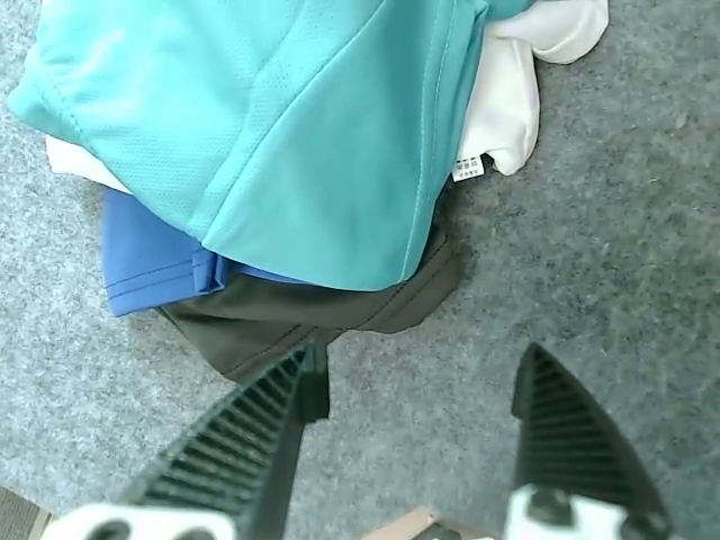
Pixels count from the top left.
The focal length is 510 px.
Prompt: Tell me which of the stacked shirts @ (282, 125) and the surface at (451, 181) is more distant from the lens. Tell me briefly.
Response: The farther one is the surface at (451, 181).

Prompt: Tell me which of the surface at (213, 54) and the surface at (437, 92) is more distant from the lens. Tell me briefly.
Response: The farther one is the surface at (437, 92).

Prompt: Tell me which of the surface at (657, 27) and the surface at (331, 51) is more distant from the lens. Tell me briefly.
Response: The farther one is the surface at (657, 27).

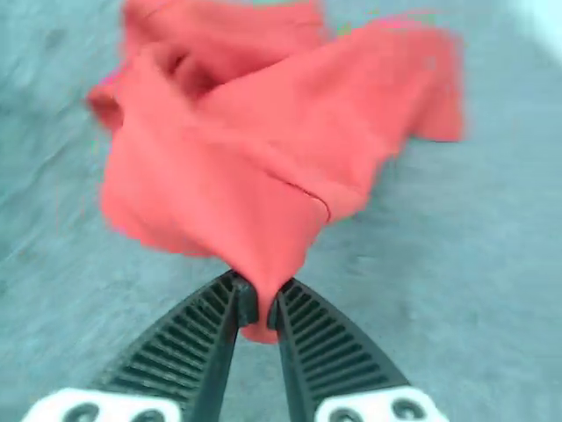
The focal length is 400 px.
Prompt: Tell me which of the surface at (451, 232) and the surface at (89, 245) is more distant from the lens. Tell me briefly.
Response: The farther one is the surface at (451, 232).

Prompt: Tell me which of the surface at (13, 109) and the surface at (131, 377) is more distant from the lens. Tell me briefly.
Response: The farther one is the surface at (13, 109).

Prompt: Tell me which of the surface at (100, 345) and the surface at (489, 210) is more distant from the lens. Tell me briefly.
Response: The farther one is the surface at (489, 210).

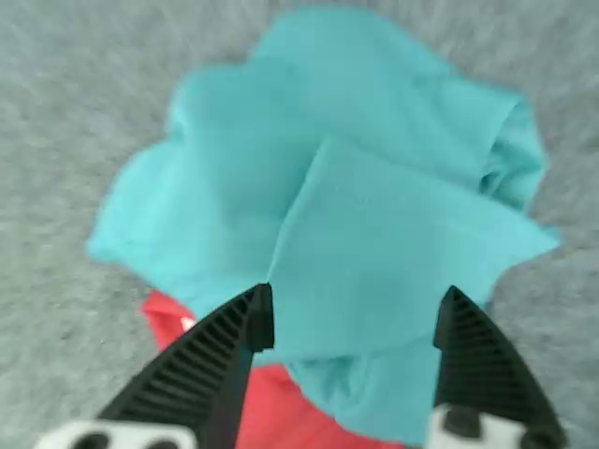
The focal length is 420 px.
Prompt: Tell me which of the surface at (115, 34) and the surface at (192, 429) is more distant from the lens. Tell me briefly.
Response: The farther one is the surface at (115, 34).

